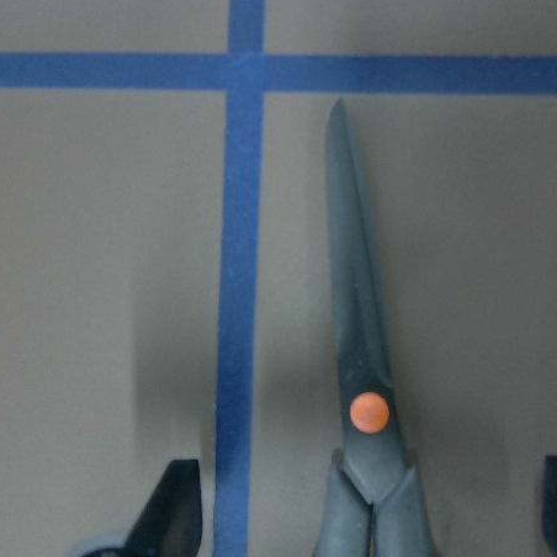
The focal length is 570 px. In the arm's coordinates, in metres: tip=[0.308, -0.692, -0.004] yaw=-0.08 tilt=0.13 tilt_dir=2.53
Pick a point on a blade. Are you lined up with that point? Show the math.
Blade: pixel (374, 462)
Going straight down, the gripper lands at: (367, 471)
Offset right in the image ≈ 0.002 m
Offset up in the image ≈ 0.008 m
Image right, in the arm's axes = (cos(yaw), sin(yaw)) = (cos(-0.08), sin(-0.08)) = (0.997, -0.080)
Image up, in the arm's axes = (-sin(yaw), cos(yaw)) = (0.080, 0.997)
Move = offset right * image right + offset up * image up = 0.002 * (0.997, -0.080) + 0.008 * (0.080, 0.997) = (0.003, 0.008) m
Target = tip + move = (0.308, -0.692) + (0.003, 0.008) = (0.311, -0.684) m
Length of the move = sqrt(0.003^2 + 0.008^2) = 0.009 m
Lined up (within 0.02 m)? 0.009 < 0.02, so yes
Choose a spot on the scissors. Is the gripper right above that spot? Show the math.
Scissors: pixel (376, 514)
Going straight down, the gripper lands at: (367, 471)
Offset right in the image ≈ 0.003 m
Offset up in the image ≈ -0.006 m
Image right, in the arm's axes = (cos(yaw), sin(yaw)) = (cos(-0.08), sin(-0.08)) = (0.997, -0.080)
Image up, in the arm's axes = (-sin(yaw), cos(yaw)) = (0.080, 0.997)
Move = offset right * image right + offset up * image up = 0.003 * (0.997, -0.080) + (-0.006) * (0.080, 0.997) = (0.003, -0.006) m
Target = tip + move = (0.308, -0.692) + (0.003, -0.006) = (0.311, -0.698) m
Length of the move = sqrt(0.003^2 + (-0.006)^2) = 0.007 m
Lined up (within 0.02 m)? 0.007 < 0.02, so yes
